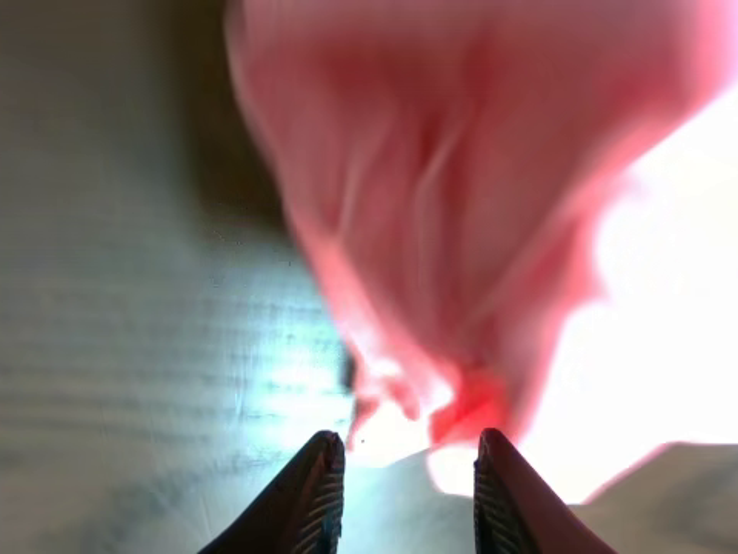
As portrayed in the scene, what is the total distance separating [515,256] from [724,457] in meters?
0.134

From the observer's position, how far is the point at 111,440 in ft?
0.471

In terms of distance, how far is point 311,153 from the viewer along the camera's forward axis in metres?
0.124

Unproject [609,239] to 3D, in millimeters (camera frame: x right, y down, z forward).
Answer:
(70, -11, 142)

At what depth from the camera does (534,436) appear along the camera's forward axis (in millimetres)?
164

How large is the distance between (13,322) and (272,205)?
7.1 centimetres

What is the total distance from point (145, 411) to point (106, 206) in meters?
0.058

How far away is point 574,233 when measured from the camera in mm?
138

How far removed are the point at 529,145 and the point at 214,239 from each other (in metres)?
0.085

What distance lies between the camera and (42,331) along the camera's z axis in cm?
13.0

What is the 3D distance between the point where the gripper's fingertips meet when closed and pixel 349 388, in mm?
55

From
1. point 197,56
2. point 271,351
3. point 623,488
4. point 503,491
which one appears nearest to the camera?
point 503,491

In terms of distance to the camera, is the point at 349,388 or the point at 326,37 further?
the point at 349,388

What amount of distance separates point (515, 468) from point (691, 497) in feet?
0.555

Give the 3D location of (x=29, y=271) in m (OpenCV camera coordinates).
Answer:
(-0.082, -0.001, 0.125)

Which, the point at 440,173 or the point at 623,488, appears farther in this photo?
the point at 623,488

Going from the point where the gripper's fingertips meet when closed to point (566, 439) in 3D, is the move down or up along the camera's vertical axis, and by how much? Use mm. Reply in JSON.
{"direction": "down", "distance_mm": 22}

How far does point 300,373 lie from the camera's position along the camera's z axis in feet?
0.477

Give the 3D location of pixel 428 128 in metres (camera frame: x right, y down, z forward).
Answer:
(0.015, -0.037, 0.124)

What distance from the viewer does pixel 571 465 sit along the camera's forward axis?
0.173 metres

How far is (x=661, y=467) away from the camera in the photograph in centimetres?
18.2

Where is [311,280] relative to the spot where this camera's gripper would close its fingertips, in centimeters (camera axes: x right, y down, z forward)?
(-2.0, -3.3, 4.1)

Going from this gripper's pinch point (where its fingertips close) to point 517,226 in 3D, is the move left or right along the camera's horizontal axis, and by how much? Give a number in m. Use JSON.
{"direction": "right", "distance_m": 0.036}

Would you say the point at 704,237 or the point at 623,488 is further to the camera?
the point at 623,488

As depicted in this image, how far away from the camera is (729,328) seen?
163mm

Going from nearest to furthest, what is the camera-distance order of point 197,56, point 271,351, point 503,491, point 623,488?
point 503,491, point 197,56, point 271,351, point 623,488

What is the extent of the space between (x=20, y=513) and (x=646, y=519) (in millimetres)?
216
